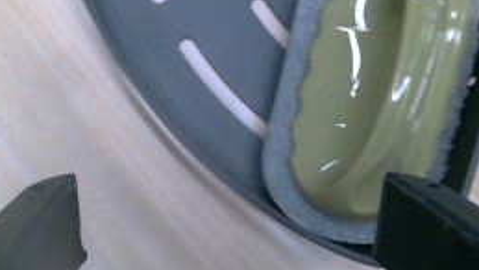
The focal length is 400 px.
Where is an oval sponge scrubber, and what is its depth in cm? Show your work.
Location: (378, 65)
Opposite edges: (284, 70), (458, 111)
Size in pixels = √((458 - 284)² + (111 - 70)²) = 179 px
Physical size ≈ 7.7 cm
Depth = focal length × physical size / size in pixels = 400 × 7.7 / 179 = 17.2 cm
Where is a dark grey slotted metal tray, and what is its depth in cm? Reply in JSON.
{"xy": [204, 13], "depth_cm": 19.7}
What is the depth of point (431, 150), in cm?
16.9
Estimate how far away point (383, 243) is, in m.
0.098
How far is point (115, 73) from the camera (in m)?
0.201
